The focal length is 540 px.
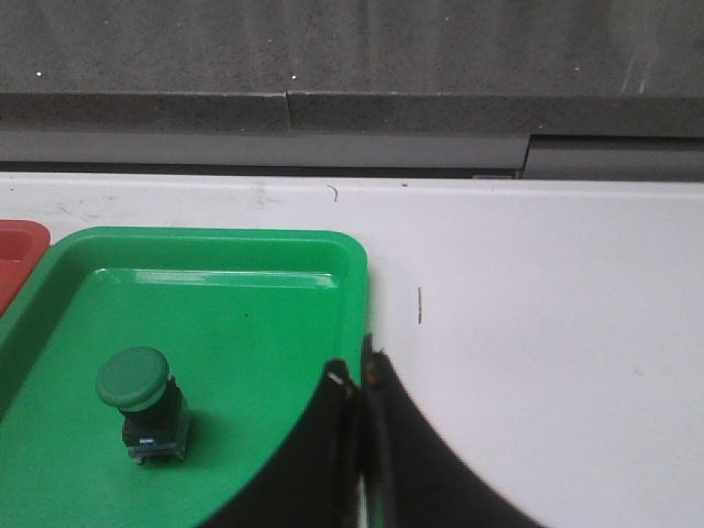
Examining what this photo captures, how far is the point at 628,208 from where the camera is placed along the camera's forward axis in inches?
19.83

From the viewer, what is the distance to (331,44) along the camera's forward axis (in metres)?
0.562

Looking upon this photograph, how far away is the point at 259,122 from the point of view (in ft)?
1.678

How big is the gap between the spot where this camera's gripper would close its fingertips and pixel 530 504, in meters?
0.252

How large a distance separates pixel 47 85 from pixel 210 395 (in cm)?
34.8

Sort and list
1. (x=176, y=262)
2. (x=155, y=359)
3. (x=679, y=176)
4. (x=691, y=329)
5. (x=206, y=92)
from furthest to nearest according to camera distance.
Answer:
1. (x=679, y=176)
2. (x=206, y=92)
3. (x=176, y=262)
4. (x=691, y=329)
5. (x=155, y=359)

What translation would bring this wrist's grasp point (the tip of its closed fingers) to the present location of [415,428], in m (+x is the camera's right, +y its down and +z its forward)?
(0.007, -0.005, -0.033)

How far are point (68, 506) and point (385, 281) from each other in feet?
0.867

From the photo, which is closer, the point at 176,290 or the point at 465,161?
the point at 176,290

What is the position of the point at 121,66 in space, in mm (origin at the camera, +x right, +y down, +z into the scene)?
(-224, -182, 539)

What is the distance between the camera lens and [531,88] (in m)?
0.482

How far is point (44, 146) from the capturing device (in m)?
0.564

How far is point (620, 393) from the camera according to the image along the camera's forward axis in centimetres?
36.6

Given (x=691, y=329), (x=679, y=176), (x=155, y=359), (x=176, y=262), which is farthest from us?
(x=679, y=176)

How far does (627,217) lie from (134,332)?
43.3cm

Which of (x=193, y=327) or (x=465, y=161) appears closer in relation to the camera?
(x=193, y=327)

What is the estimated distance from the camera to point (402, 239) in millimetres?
484

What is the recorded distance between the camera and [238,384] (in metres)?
0.377

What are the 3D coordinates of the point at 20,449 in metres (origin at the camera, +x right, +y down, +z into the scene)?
(-0.207, 0.125, 0.344)

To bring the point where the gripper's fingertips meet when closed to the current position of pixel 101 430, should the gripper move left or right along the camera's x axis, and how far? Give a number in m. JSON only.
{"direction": "left", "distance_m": 0.162}

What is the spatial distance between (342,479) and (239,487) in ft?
0.932

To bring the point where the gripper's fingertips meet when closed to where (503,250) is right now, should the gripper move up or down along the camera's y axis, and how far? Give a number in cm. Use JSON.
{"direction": "up", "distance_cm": 3.3}

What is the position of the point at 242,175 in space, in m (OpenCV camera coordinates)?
(-0.112, -0.080, 0.571)

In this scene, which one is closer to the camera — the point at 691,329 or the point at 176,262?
the point at 691,329

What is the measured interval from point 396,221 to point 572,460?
24.7 cm

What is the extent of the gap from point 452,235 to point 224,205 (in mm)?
221

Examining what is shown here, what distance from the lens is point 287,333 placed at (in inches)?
16.08
